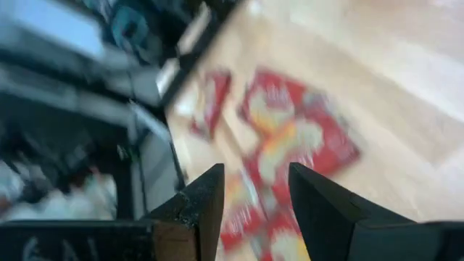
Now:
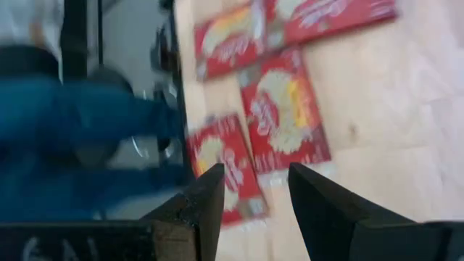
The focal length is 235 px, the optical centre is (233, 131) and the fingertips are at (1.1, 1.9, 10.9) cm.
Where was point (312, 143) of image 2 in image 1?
out of view
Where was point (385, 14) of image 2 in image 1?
[351, 151]
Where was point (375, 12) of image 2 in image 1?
[344, 151]
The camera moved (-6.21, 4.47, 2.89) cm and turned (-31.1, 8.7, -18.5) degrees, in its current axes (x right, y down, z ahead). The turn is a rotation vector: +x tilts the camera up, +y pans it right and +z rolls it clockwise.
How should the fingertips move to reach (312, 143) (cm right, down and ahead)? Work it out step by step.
In image 1: out of view, so can't triangulate
Estimated depth ≈ 29.2 cm
Right of the camera = (x - centre x) * depth / focal length = (312 - 233) * 29.2 / 235 = 9.8 cm
Down from the camera = (y - centre y) * depth / focal length = (143 - 131) * 29.2 / 235 = 1.5 cm
Offset = (right, down, depth) - fingertips = (9.8, 1.5, 29.2) - (1.1, 1.9, 10.9) = (8.7, -0.4, 18.3) cm
Would the fingertips close on that exact spot? no
